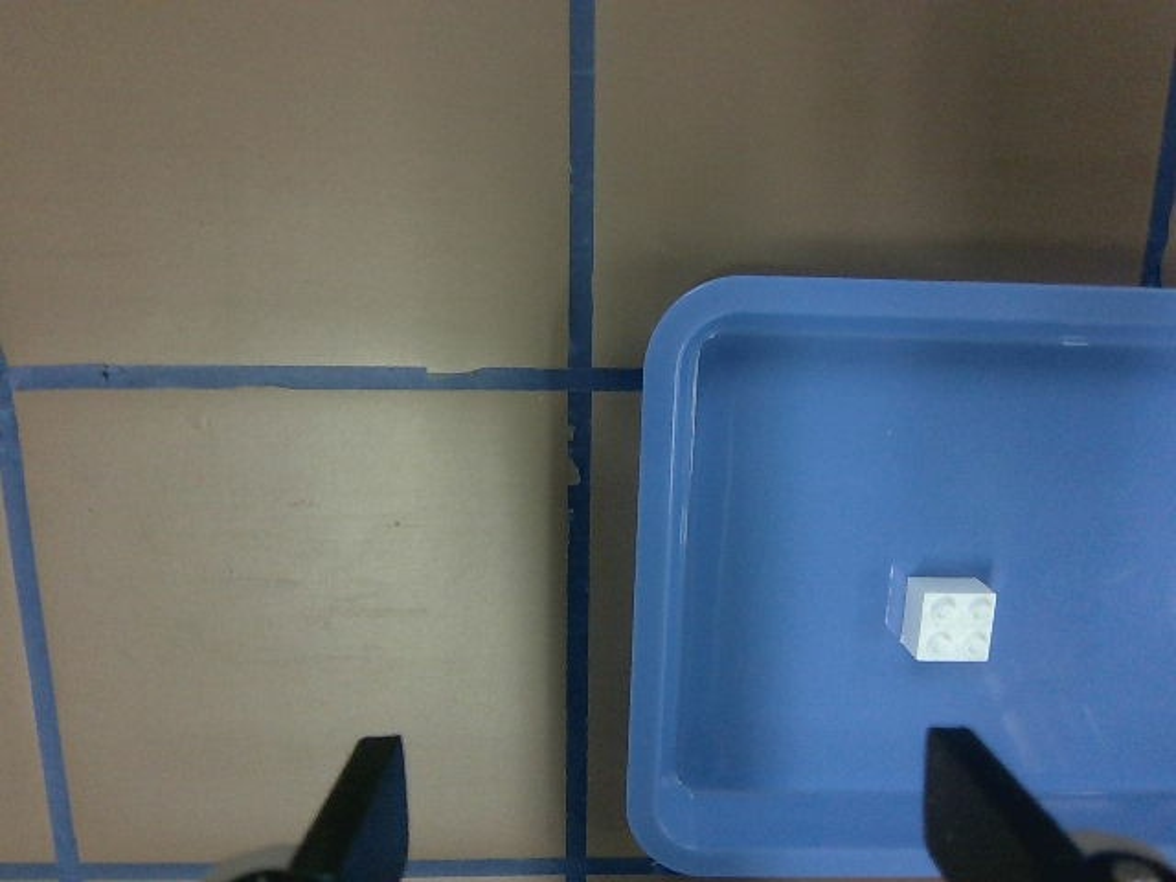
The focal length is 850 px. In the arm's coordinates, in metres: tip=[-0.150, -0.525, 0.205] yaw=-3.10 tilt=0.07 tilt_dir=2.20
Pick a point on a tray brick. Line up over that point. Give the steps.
Tray brick: at (947, 614)
Spot straight below the gripper: (605, 491)
Gap right in the image ≈ 0.145 m
Gap up in the image ≈ -0.054 m
Image right, in the arm's axes = (cos(yaw), sin(yaw)) = (cos(-3.10), sin(-3.10)) = (-0.999, -0.042)
Image up, in the arm's axes = (-sin(yaw), cos(yaw)) = (0.042, -0.999)
Move = gap right * image right + gap up * image up = 0.145 * (-0.999, -0.042) + (-0.054) * (0.042, -0.999) = (-0.147, 0.048) m
Target = tip + move = (-0.150, -0.525) + (-0.147, 0.048) = (-0.297, -0.477) m
Distance to move = sqrt((-0.147)^2 + 0.048^2) = 0.155 m
Lined up to begin with (within 0.02 m)? 0.155 >= 0.02, so no
